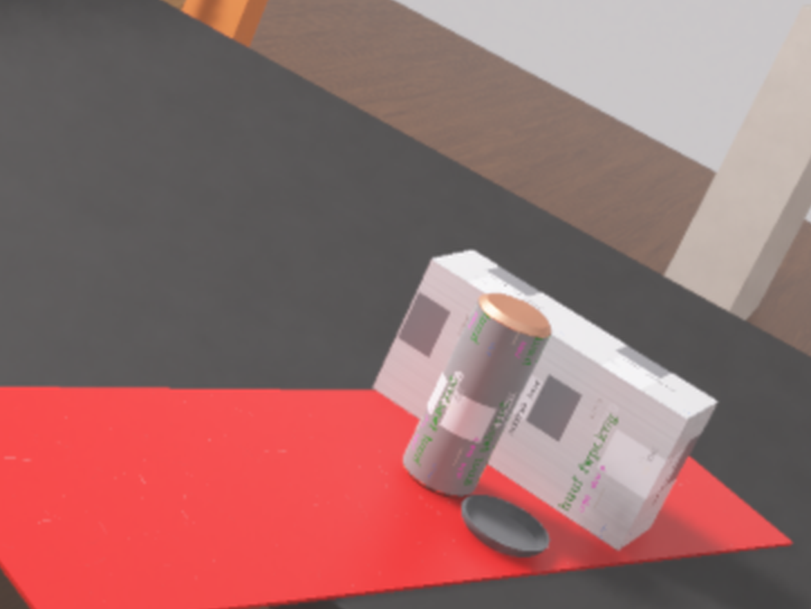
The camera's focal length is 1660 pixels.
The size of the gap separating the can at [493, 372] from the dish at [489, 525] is 0.3 in.
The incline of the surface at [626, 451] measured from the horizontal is 90°.
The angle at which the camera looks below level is 20°.
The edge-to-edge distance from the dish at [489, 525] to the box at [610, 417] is 1.9 in.
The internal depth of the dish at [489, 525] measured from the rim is 0.3 in.
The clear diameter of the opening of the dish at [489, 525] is 2.3 in.
